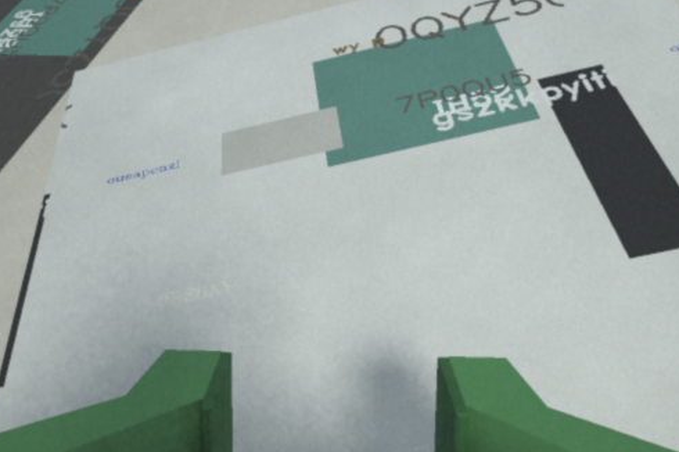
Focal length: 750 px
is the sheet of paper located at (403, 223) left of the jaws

nope

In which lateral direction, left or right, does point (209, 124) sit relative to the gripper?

left

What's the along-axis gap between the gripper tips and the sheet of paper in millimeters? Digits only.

79

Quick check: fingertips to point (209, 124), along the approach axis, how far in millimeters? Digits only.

130

